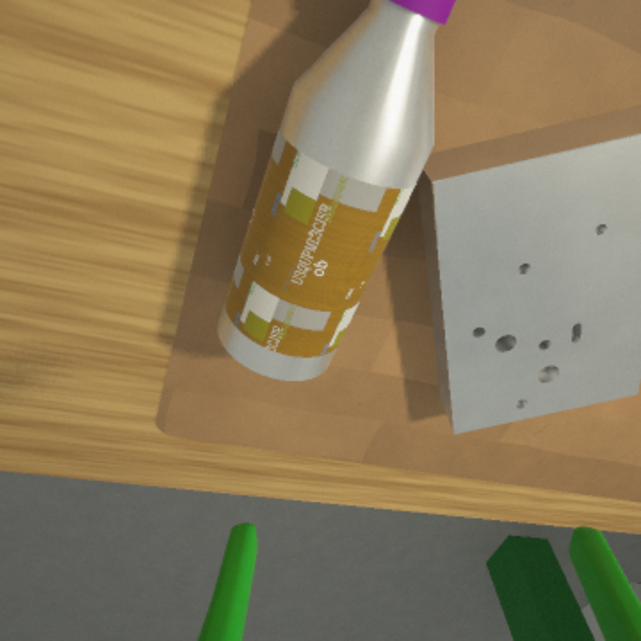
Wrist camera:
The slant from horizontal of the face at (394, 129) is 28 degrees.
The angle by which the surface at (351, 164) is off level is 10 degrees.
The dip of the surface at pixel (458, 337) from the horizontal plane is 0 degrees.
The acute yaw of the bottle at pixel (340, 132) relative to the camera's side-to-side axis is 70 degrees.
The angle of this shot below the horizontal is 53 degrees.
